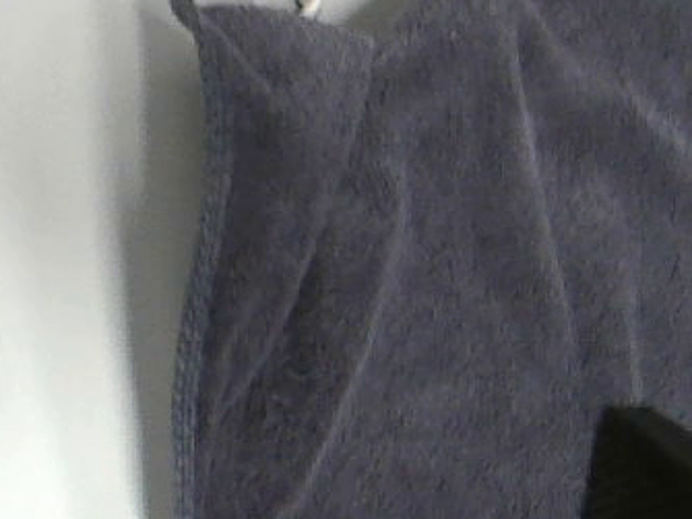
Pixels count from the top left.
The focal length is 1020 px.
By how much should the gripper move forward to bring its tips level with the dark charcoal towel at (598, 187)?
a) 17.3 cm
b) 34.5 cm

a)

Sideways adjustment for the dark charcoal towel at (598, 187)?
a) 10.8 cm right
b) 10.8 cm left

a)

